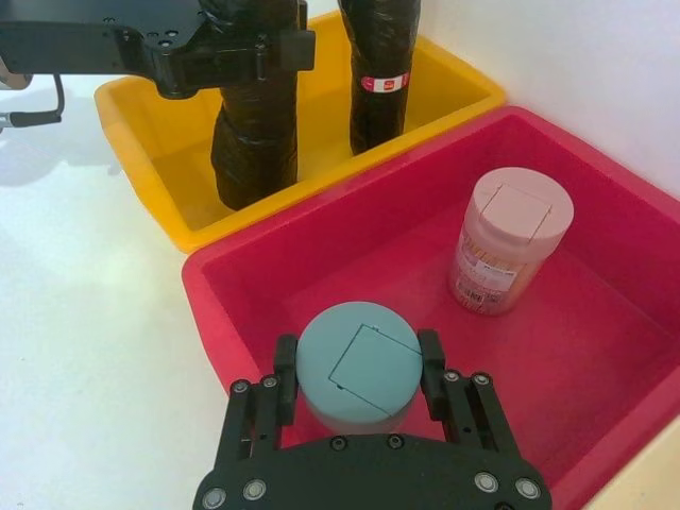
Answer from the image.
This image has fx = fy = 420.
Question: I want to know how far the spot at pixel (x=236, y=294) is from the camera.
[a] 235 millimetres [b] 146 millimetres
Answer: [a]

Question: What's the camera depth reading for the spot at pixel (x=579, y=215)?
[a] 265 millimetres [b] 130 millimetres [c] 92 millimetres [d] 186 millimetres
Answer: [a]

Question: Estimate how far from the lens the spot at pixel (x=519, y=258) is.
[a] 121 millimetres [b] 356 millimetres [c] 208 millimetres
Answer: [c]

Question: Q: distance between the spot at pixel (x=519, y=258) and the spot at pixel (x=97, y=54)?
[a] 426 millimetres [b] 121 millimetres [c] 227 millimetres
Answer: [c]

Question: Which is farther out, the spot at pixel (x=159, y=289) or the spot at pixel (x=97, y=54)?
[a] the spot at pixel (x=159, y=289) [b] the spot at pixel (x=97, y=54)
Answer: [a]

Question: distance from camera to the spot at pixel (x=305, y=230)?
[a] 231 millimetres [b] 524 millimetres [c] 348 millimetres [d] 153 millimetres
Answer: [a]

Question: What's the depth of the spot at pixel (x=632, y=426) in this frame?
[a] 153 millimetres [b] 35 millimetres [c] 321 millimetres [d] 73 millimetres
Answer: [a]

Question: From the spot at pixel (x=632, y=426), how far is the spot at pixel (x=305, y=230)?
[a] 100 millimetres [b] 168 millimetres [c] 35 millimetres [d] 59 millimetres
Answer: [b]

